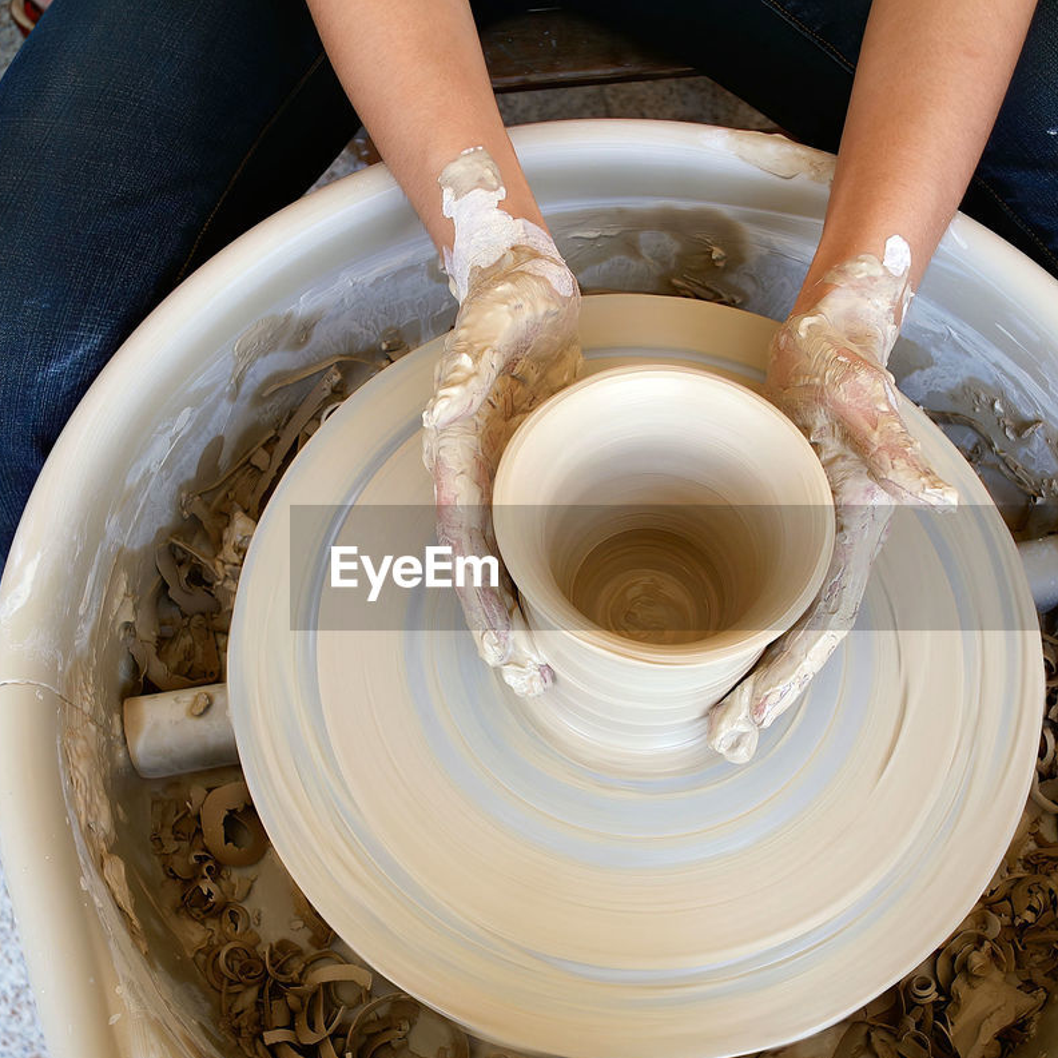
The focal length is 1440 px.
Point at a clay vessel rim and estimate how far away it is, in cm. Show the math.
Pixel: (716, 639)
Edges: (493, 518), (835, 532)
Size in pixels = sqrt((835 - 493)**2 + (532 - 518)**2) = 342 px
Physical size ~ 12.3 cm
Distance = focal length * physical size / size in pixels = 1440 * 12.3 / 342 = 51.8 cm
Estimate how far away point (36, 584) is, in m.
0.595
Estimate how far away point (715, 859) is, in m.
0.593
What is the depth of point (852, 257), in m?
0.608
